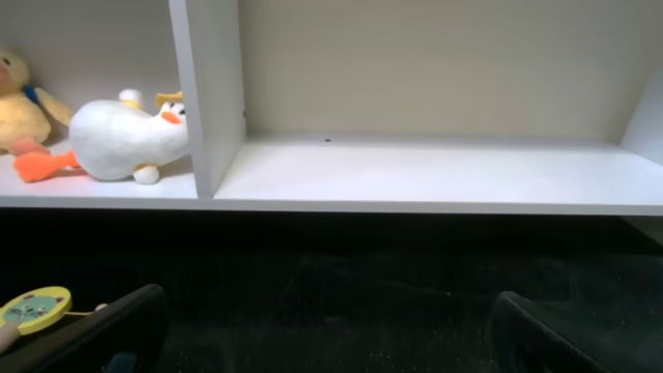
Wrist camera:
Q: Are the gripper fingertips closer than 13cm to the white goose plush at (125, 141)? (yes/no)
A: No.
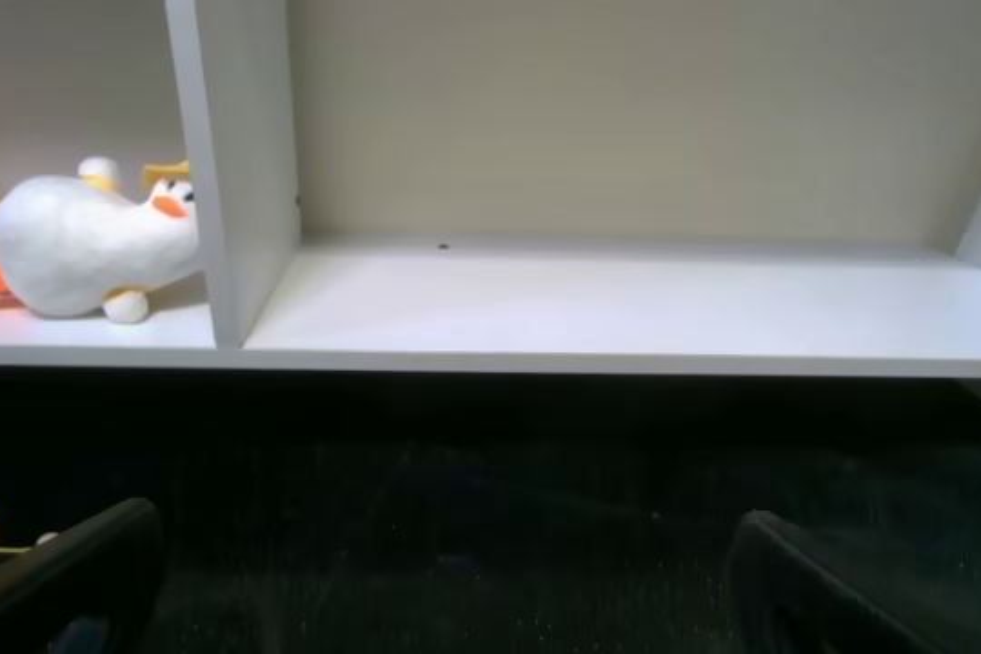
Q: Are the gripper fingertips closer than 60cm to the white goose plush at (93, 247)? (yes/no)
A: Yes.
